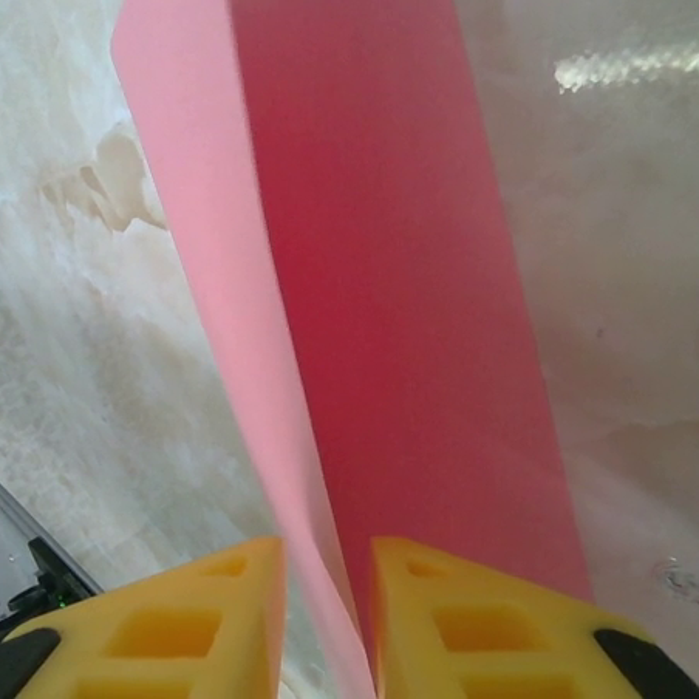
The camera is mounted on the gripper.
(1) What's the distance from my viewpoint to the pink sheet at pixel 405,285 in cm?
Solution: 10.6 cm.
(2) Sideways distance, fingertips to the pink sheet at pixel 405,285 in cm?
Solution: Right: 1.4 cm.
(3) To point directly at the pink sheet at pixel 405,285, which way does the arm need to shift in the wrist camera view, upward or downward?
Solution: Up.
